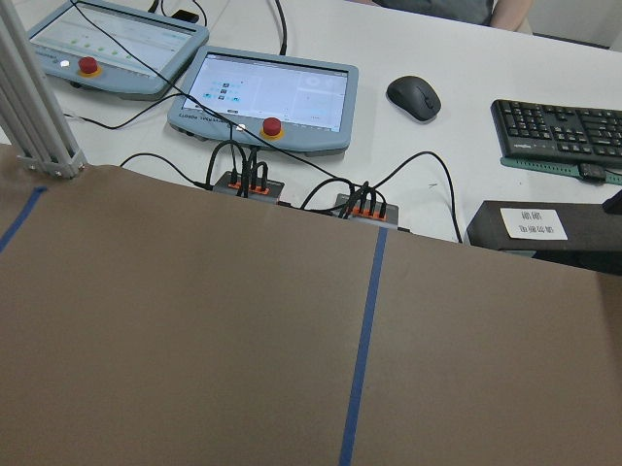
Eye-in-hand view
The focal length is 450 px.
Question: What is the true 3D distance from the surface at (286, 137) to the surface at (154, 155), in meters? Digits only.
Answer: 0.201

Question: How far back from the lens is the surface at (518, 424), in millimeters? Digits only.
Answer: 415

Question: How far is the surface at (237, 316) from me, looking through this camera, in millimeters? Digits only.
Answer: 455

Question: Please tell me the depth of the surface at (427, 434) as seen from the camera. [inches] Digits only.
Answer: 15.9

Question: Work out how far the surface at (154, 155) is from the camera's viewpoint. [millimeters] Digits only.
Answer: 648

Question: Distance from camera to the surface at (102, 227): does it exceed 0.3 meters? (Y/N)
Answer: Y

